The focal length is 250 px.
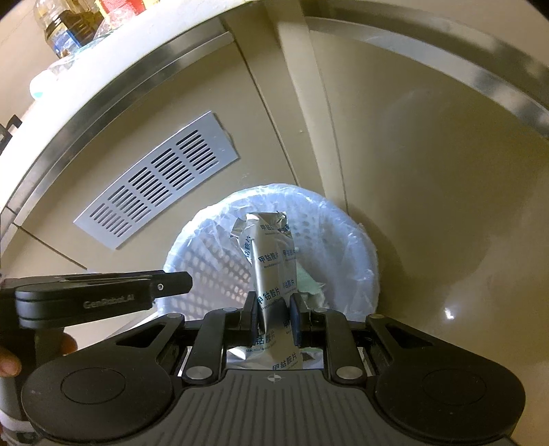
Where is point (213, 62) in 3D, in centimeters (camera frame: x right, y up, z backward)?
(-6.2, 18.2, -21.8)

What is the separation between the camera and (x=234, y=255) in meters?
0.371

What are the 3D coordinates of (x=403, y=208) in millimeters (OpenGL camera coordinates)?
(125, 28, -221)

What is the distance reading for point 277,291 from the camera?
0.130 metres

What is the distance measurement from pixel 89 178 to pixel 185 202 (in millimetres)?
138

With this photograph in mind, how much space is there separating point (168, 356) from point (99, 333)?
55.0 cm

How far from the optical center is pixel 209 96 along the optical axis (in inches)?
9.67

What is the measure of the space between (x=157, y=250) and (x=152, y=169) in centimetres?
14.7

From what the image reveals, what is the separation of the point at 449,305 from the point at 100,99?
402 mm

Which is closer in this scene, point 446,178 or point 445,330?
point 446,178

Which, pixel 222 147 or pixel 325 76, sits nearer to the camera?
pixel 325 76

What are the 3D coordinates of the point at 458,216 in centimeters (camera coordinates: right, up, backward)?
(13.0, 1.4, -14.4)

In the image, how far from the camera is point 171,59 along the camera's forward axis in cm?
19.0

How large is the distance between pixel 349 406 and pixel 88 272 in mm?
423

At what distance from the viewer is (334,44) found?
153mm

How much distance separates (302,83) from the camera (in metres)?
0.252

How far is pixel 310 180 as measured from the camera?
1.374 ft

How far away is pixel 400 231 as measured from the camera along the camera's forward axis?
0.254 m

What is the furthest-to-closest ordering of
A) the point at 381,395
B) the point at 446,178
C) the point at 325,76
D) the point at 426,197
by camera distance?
the point at 325,76
the point at 426,197
the point at 446,178
the point at 381,395

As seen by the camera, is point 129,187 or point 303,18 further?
point 129,187

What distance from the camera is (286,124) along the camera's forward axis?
1.049 feet

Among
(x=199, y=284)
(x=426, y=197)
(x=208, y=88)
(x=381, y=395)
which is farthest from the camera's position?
(x=199, y=284)
